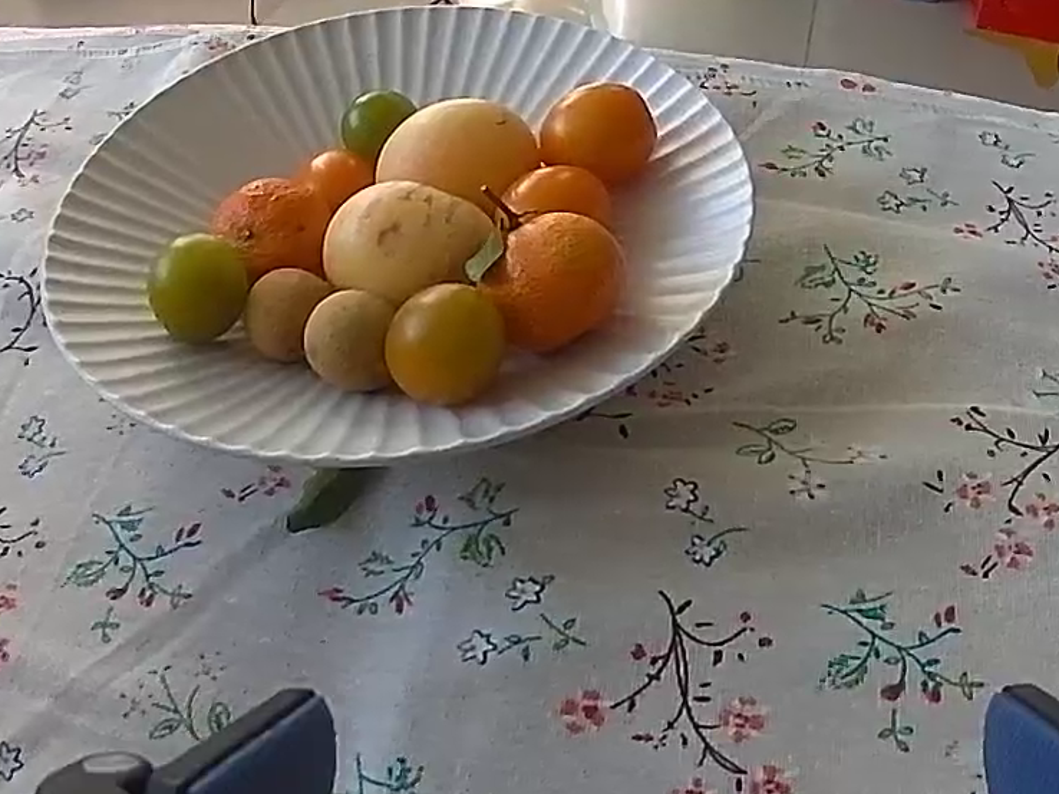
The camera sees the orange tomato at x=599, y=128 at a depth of 30.9 cm.
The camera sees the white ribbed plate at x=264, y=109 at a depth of 34.1 cm.
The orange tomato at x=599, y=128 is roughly 3.3 cm across.
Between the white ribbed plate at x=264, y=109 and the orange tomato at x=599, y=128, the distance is 12.5 cm.
